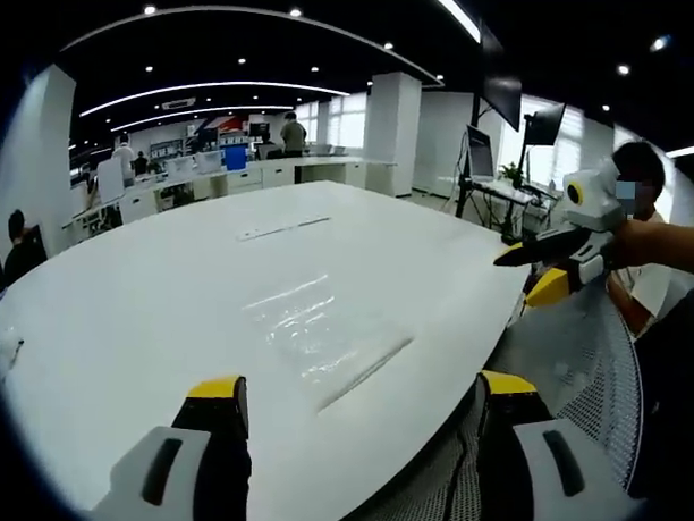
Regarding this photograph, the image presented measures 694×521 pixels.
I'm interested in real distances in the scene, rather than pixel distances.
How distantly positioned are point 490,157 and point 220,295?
4.123ft

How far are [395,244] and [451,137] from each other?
15.071 ft

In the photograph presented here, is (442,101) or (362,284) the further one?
(442,101)

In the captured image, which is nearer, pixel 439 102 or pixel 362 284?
pixel 362 284

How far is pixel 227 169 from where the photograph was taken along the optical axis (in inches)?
83.99

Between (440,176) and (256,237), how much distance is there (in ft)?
15.389

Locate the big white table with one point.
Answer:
(136, 288)

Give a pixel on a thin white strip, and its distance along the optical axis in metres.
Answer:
(281,228), 0.660 metres

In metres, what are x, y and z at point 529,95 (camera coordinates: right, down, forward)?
(3.195, -3.007, 2.574)

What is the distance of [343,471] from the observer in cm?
15.1

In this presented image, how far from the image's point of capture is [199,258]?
1.587ft

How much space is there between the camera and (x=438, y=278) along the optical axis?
1.503 feet

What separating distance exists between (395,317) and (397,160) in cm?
410.6

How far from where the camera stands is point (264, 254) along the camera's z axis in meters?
0.511

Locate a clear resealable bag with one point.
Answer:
[326, 334]

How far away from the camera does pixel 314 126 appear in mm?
5621

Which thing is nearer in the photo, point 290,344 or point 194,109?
point 290,344

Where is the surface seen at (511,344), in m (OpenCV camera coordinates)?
(0.235, 0.119, 0.270)

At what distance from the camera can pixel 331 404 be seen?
0.715ft

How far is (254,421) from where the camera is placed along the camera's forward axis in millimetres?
189
